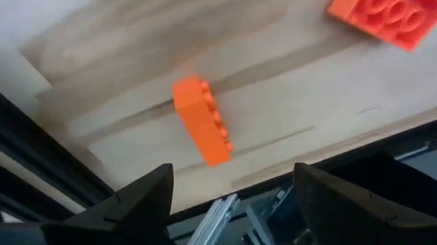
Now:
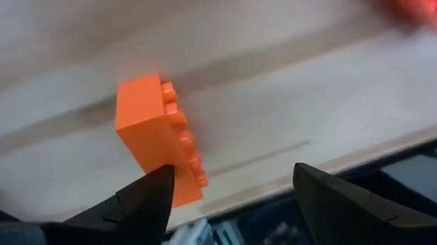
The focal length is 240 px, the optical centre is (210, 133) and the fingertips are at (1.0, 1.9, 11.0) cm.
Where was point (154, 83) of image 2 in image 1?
[195, 81]
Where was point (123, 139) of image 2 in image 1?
[180, 115]
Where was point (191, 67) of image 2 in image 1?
[222, 75]
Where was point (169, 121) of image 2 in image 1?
[206, 102]
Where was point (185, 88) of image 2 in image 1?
[219, 88]
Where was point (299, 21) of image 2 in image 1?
[293, 41]
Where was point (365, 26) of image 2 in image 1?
[342, 42]
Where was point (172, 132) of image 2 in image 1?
[208, 110]
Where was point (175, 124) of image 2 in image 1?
[209, 103]
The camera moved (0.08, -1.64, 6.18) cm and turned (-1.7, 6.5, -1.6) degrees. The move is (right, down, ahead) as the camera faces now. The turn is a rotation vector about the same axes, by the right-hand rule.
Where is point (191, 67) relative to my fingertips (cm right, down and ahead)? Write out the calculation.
In image 1: (222, 75)
Lens distortion: small
Without the rotation = (222, 75) rotated by (1.7, -6.5, 1.6) degrees = (196, 67)
Parallax in x = 196 − 191 = 5 px, too small to triangulate
Depth by eye ≈ 11.1 cm
Right of the camera = (x − centre x) × depth ÷ focal length = (191 − 210) × 11.1 ÷ 240 = -0.9 cm
Down from the camera = (y − centre y) × depth ÷ focal length = (67 − 133) × 11.1 ÷ 240 = -3.1 cm
Offset = (right, down, depth) − fingertips = (-0.9, -3.1, 11.1) − (1.0, 1.9, 11.0) = (-1.9, -5.0, 0.1) cm
If I closed now, would that point be between the fingertips? no
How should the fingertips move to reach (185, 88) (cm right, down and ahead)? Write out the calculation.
In image 1: (219, 88)
Lens distortion: small
Without the rotation = (219, 88) rotated by (1.7, -6.5, 1.6) degrees = (193, 80)
Parallax in x = 193 − 185 = 8 px, too small to triangulate
Depth by eye ≈ 11.8 cm
Right of the camera = (x − centre x) × depth ÷ focal length = (185 − 210) × 11.8 ÷ 240 = -1.2 cm
Down from the camera = (y − centre y) × depth ÷ focal length = (88 − 133) × 11.8 ÷ 240 = -2.2 cm
Offset = (right, down, depth) − fingertips = (-1.2, -2.2, 11.8) − (1.0, 1.9, 11.0) = (-2.2, -4.1, 0.8) cm
If I closed now, would that point be between the fingertips? no
